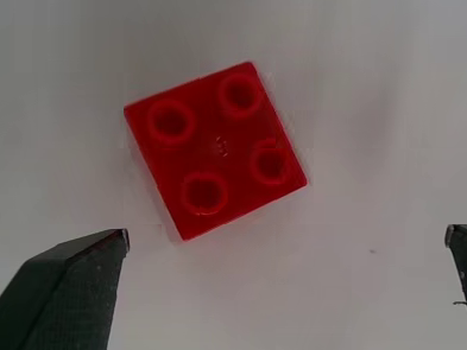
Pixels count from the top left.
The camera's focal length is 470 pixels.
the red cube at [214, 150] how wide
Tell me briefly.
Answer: Looks like 0.035 m.
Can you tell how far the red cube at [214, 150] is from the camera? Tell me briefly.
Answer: About 0.113 m.
